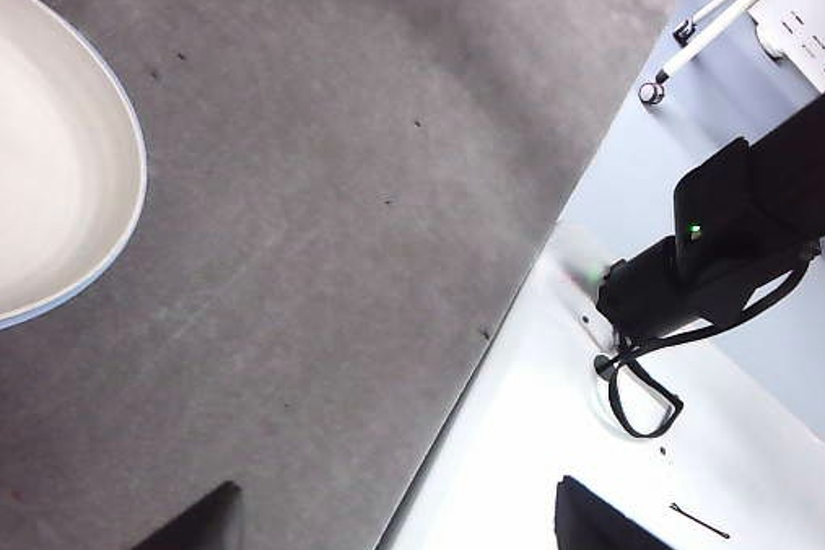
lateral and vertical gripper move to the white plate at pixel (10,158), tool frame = Left: 0.183 m, up: 0.022 m.
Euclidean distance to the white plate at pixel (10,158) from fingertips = 0.306 m.
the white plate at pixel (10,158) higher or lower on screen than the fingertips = Higher.
